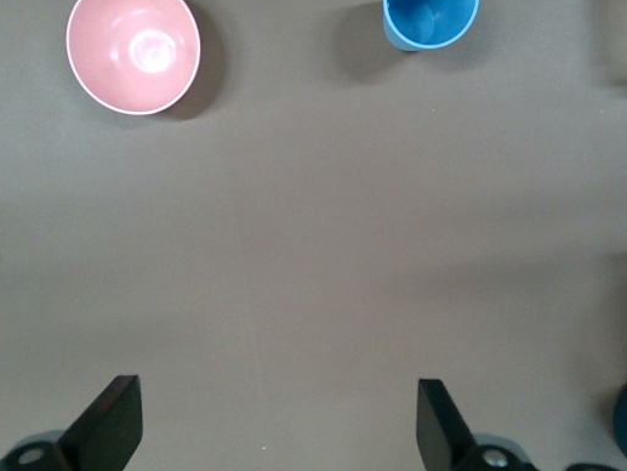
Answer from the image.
What distance is point column 548, row 323 from the camera at, in cm? Answer: 57.2 centimetres
between point column 354, row 97 and point column 34, row 385 which is further from camera Answer: point column 34, row 385
Point column 330, row 361 from point column 44, row 68, distance, in cm? Answer: 47.7 centimetres
Tell me the distance between the camera and point column 616, row 232. I need it in cm. Answer: 54.4 centimetres
depth of point column 44, row 68
I need it in cm. Answer: 51.7 centimetres
Please verify whether the lens is less than 89 centimetres from point column 330, row 361. Answer: yes
Can you estimate how far point column 34, row 385 is from point column 354, row 97, in cm? Answer: 54.0 centimetres
